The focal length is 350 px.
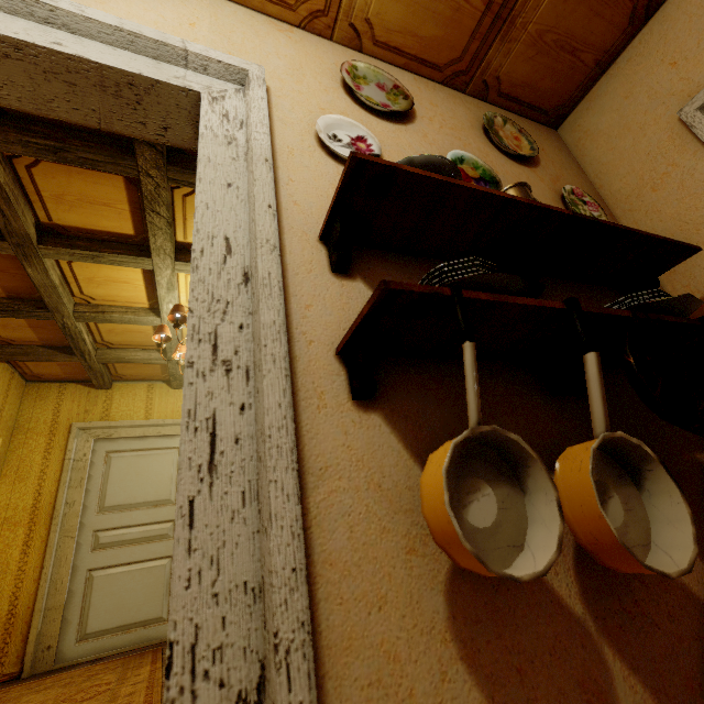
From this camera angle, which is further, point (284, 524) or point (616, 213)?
point (616, 213)

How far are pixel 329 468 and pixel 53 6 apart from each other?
1562mm

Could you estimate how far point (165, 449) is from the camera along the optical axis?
177 inches

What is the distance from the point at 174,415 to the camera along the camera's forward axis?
4.67 m

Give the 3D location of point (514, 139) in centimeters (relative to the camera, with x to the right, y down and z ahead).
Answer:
(92, -121, 200)

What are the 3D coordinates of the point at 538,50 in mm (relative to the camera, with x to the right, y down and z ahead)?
(1036, -1678, 1956)

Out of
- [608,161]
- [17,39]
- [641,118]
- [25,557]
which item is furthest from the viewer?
[25,557]

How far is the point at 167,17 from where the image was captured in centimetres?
135

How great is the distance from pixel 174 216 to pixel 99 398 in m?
3.12

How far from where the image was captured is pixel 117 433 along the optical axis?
14.2ft

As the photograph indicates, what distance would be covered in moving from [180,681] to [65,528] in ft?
14.8

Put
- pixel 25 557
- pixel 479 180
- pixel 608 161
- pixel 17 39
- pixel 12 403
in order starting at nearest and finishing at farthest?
1. pixel 17 39
2. pixel 479 180
3. pixel 608 161
4. pixel 25 557
5. pixel 12 403

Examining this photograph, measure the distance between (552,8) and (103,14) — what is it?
205 centimetres

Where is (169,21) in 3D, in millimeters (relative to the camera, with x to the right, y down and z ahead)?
(-693, -1258, 1340)

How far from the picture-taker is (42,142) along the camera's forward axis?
1.88m

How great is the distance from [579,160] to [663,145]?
0.48 meters

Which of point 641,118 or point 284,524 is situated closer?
point 284,524

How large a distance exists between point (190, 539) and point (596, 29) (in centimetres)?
293

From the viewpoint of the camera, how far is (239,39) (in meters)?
1.46

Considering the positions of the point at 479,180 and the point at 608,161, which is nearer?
the point at 479,180

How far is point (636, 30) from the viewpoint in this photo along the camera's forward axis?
194 cm

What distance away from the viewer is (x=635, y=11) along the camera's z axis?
6.12 ft

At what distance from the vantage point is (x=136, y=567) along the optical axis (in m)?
3.86
